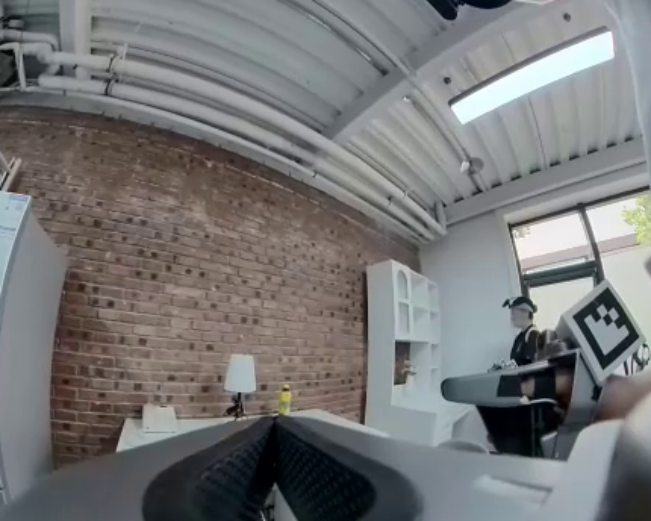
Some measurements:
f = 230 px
* **direct distance the far-off desk @ <143, 436>–the surface at <309, 111>:** 2.4 metres
* **viewer distance to the far-off desk @ <143, 436>:** 0.5 metres
* **lens-to-surface at <224, 176> distance:** 1.5 metres
* **farther one between the surface at <480, 330> and the surface at <117, 218>:** the surface at <480, 330>
* **the surface at <127, 315> or the surface at <309, 111> farther away:** the surface at <309, 111>
